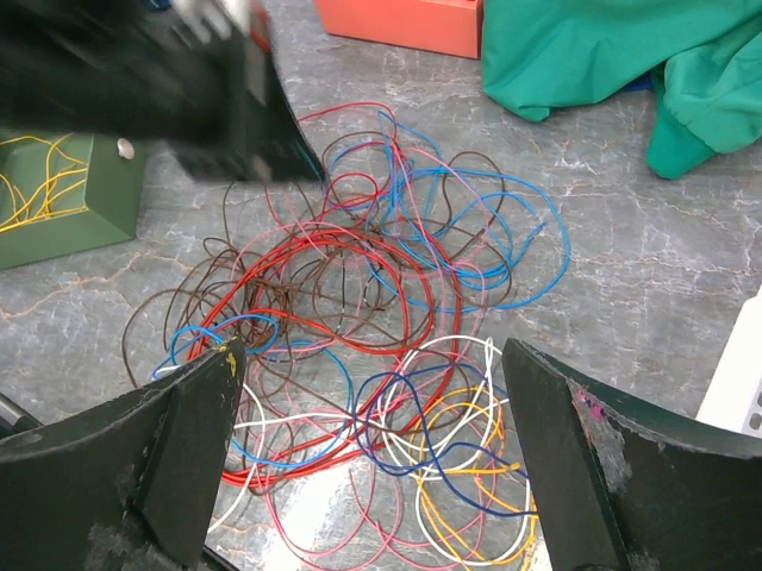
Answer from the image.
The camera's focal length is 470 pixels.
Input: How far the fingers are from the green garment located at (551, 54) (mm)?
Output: 362 millimetres
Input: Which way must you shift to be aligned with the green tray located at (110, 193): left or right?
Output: Left
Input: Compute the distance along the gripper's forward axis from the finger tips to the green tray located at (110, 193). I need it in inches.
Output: 11.1 inches
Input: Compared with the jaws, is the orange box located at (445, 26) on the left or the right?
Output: Right
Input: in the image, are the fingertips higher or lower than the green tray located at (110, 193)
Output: Lower
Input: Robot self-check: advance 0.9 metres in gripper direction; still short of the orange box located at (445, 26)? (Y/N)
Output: N
